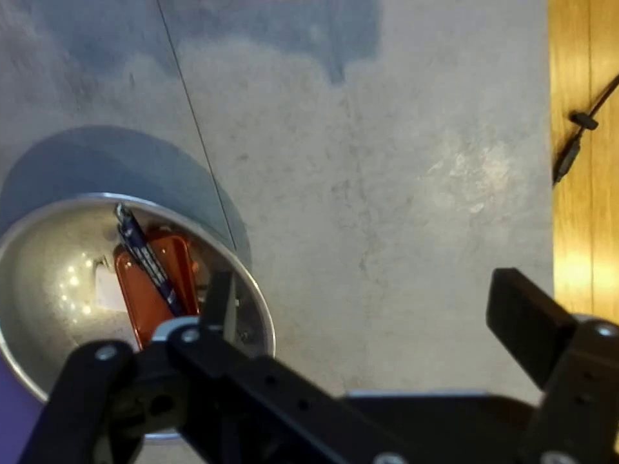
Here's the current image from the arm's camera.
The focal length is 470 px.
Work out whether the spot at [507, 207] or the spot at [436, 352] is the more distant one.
The spot at [436, 352].

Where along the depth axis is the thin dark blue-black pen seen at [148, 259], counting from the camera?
12 inches.

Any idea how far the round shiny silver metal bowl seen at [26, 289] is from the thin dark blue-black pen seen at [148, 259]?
4 inches.

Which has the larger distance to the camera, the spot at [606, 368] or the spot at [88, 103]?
The spot at [88, 103].

